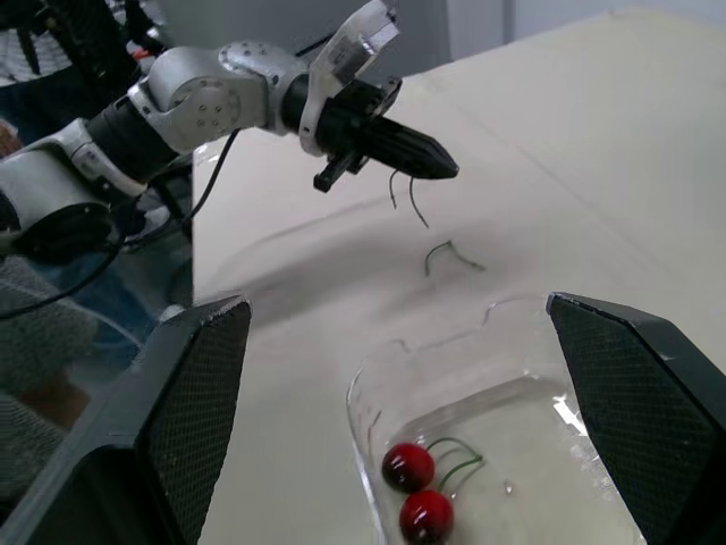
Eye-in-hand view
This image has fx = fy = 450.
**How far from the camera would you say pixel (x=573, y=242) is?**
38.6 cm

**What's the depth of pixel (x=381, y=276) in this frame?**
40.5 cm

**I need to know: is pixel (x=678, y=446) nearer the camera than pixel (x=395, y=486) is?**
yes

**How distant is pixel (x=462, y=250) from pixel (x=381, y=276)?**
7.7 cm

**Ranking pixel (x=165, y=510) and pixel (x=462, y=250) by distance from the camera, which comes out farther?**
pixel (x=462, y=250)

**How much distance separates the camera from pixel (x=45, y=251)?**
32.0 cm

